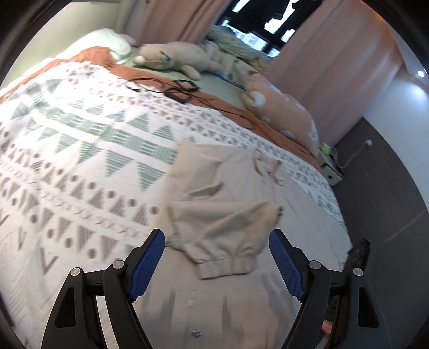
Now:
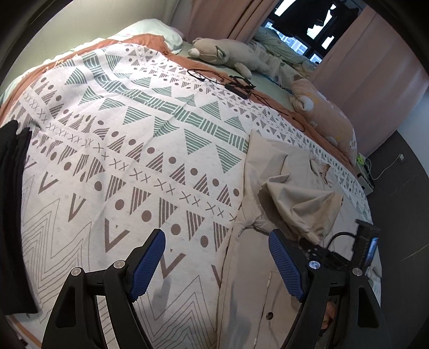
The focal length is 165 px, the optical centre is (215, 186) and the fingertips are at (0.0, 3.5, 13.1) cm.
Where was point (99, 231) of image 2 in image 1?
[37, 257]
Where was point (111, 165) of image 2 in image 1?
[43, 197]
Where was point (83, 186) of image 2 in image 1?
[25, 219]
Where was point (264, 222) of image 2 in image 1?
[178, 241]
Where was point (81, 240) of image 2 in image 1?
[27, 266]
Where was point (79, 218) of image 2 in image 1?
[24, 247]
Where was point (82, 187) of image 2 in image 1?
[25, 220]
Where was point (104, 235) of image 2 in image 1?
[41, 261]
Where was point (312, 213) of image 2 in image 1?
[239, 229]
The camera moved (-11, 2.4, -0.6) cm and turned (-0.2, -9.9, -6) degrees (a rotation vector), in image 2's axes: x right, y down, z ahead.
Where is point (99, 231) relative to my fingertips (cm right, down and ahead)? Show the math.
Match in image 1: (37, 257)
Lens distortion: too large to triangulate
Depth by eye ~ 16.8 cm
Right of the camera ~ -14.9 cm
Down from the camera ~ 5.7 cm
Offset = (right, down, depth) - fingertips = (-14.9, 5.7, 16.8) - (0.0, 3.5, 13.1) = (-14.9, 2.2, 3.7) cm
Is that point where the fingertips would close? no
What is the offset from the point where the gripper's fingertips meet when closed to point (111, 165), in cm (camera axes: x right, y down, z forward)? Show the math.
Match in image 1: (43, 197)
Lens distortion: too large to triangulate
Depth by eye ~ 23.4 cm
Right of the camera ~ -17.3 cm
Down from the camera ~ -3.6 cm
Offset = (right, down, depth) - fingertips = (-17.3, -3.6, 23.4) - (0.0, 3.5, 13.1) = (-17.3, -7.1, 10.3) cm
Is that point where the fingertips would close? no
